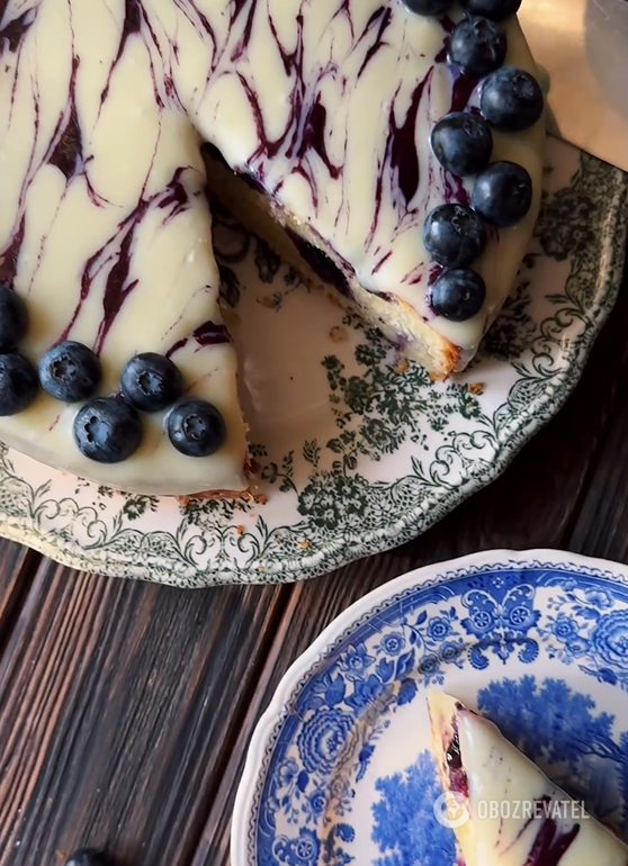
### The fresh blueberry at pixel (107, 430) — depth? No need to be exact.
about 0.32 metres

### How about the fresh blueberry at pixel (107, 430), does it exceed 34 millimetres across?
no

